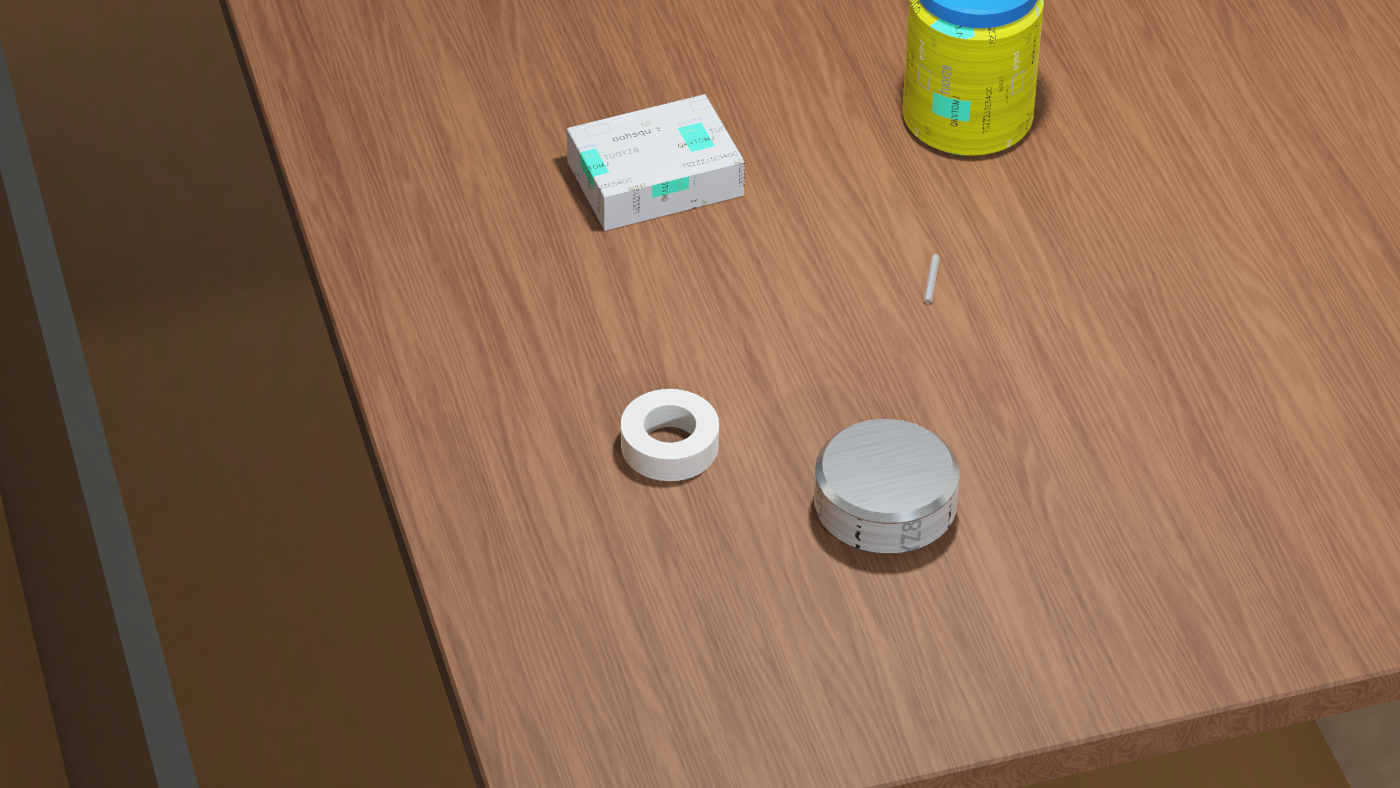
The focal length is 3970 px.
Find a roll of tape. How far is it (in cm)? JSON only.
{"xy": [664, 454], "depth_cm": 236.6}
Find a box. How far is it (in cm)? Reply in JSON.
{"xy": [655, 162], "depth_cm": 253.3}
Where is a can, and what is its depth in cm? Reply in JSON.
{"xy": [886, 486], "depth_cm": 232.8}
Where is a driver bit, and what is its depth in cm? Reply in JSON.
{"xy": [931, 279], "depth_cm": 249.7}
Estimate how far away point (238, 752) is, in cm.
337.7
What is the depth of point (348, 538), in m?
3.553
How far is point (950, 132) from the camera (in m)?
2.567
